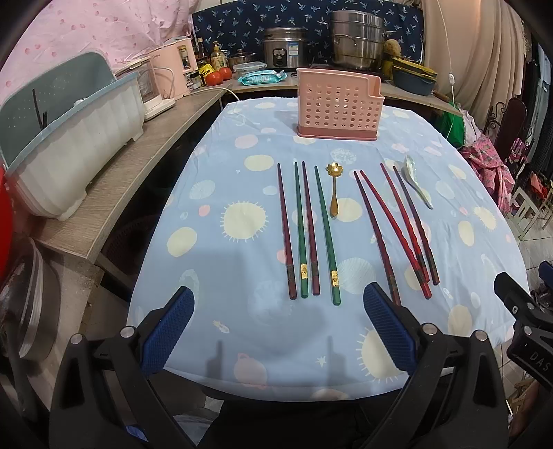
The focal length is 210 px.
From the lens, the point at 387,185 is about 0.323 meters away.
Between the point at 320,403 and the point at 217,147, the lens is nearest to the point at 320,403.
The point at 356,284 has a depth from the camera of 0.223 meters.
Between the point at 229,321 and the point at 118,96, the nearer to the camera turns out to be the point at 229,321.
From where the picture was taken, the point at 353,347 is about 0.178 meters away.
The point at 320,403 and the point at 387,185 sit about 0.332 meters from each other.
